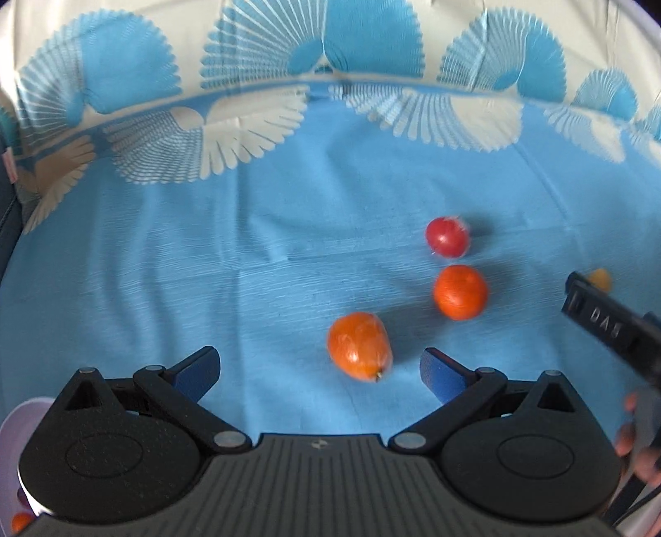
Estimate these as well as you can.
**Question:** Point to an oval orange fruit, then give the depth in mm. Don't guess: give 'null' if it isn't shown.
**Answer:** (357, 345), 163mm

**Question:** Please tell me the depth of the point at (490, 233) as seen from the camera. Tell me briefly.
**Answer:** Depth: 227mm.

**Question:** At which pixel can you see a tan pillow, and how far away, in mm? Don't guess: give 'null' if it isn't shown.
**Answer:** null

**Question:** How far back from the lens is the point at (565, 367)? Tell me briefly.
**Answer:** Around 167mm.

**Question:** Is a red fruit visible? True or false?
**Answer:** true

